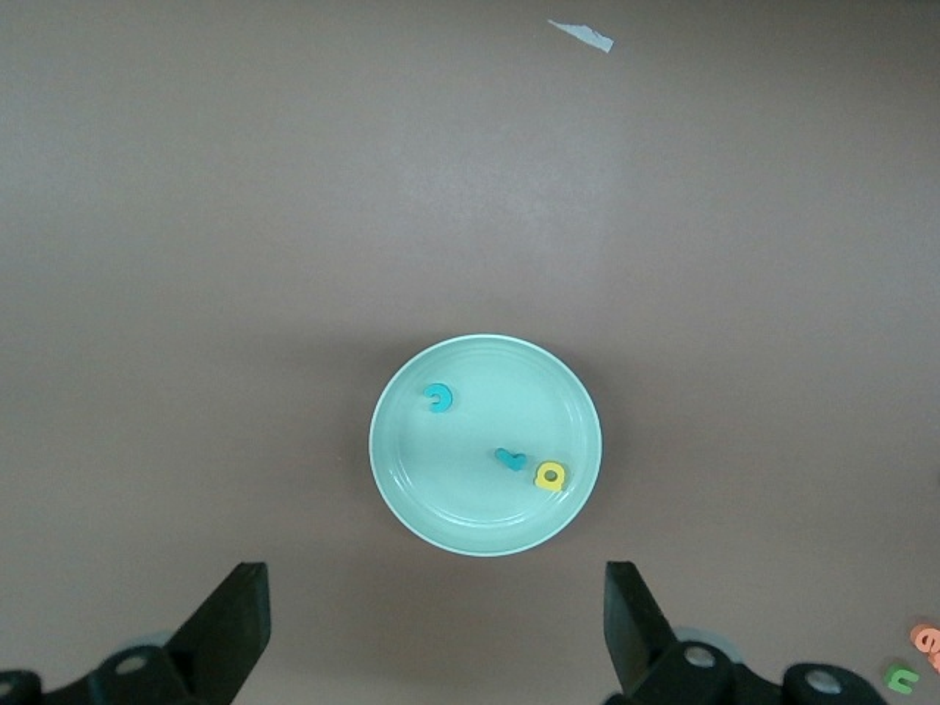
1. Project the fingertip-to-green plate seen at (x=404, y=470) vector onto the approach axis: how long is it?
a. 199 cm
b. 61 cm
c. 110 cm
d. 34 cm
d
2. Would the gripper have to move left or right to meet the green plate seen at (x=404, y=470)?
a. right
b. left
b
